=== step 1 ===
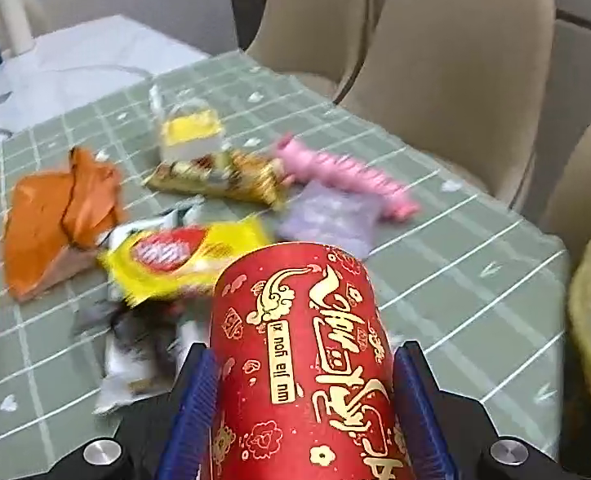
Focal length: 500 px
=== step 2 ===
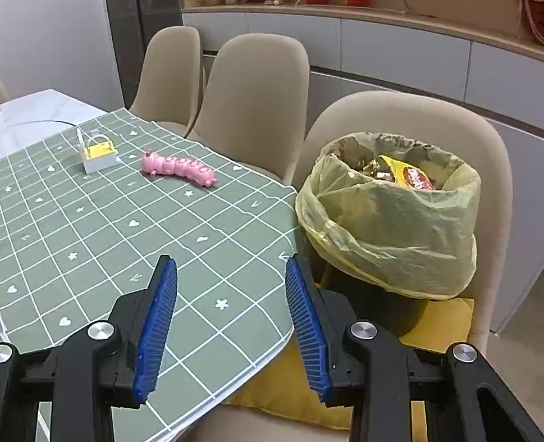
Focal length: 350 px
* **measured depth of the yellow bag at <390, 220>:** 379 mm.
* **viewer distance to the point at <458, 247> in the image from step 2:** 368 mm.
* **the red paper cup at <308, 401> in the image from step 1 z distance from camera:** 106 mm.
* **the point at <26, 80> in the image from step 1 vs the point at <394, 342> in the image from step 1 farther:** The point at <26, 80> in the image from step 1.
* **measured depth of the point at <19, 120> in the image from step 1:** 689 mm.
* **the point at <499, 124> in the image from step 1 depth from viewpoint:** 876 mm.
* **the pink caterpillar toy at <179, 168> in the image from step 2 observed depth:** 538 mm.
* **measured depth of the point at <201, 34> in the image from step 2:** 1353 mm.
